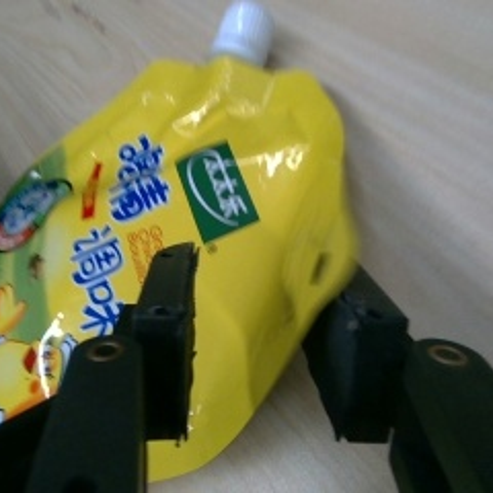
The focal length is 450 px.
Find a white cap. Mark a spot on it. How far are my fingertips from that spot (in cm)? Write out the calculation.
Where the fingertips would meet: at (240, 272), depth ≈ 11.2 cm
White cap: at (241, 27), depth ≈ 16.2 cm
Ahead = object depth - fingertip depth = 16.2 - 11.2 = 5.0 cm
Right of the fingertips ≈ 0.4 cm
Down from the fingertips ≈ -8.6 cm
Total distance = sqrt(ahead^2 + right^2 + down^2) = sqrt(5.0^2 + 0.4^2 + (-8.6)^2) = 10.0 cm
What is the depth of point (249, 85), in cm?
15.1
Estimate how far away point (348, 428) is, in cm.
7.5
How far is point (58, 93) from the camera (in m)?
0.247
